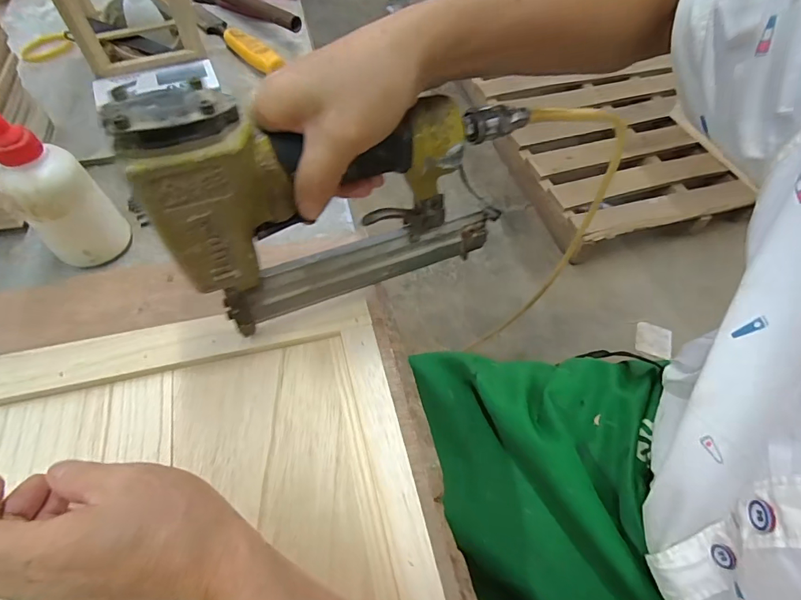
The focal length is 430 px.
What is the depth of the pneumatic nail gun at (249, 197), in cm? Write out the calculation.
Opposite edges: (107, 92), (530, 115)
Physical size ~ 27.9 cm
Size in the image = sqrt((530 - 107)**2 + (115 - 92)**2) = 424 px
Distance from the camera = focal length * physical size / size in the image = 430 * 27.9 / 424 = 28.3 cm
